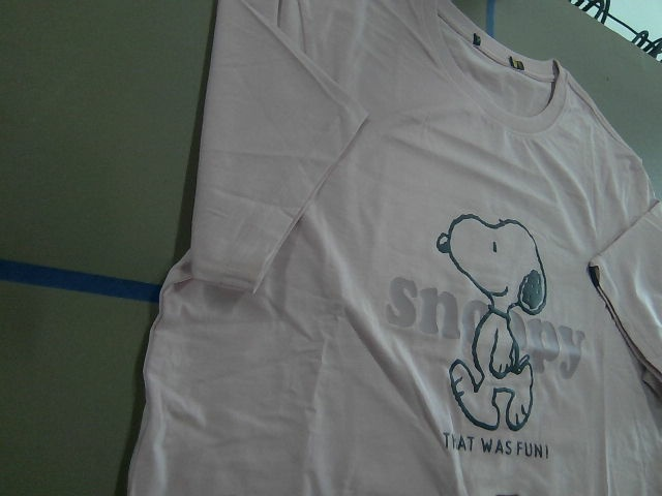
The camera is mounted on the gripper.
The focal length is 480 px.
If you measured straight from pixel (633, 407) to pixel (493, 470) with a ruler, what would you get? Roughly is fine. Roughly 16 centimetres.
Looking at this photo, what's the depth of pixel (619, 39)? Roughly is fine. Roughly 47 centimetres.
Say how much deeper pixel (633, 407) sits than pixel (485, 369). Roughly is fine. Roughly 7 centimetres.
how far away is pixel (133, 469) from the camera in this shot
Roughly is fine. Roughly 22 centimetres.
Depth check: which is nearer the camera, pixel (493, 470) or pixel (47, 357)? Pixel (47, 357).
